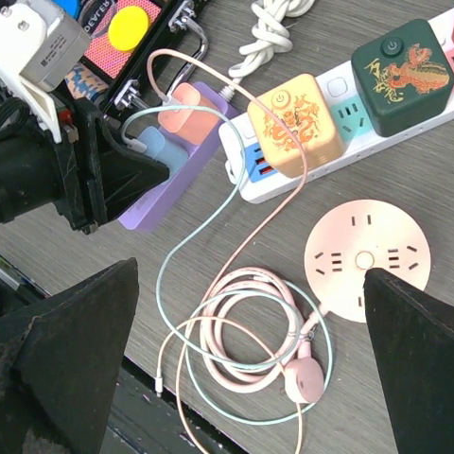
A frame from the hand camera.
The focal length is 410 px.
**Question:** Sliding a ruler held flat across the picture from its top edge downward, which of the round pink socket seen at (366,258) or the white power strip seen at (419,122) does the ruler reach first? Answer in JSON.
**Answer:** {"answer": "the white power strip"}

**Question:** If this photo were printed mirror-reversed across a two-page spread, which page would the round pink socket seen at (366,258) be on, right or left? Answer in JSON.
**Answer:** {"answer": "left"}

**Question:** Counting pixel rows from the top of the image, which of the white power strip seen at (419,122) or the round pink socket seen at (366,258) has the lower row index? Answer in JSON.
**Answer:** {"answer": "the white power strip"}

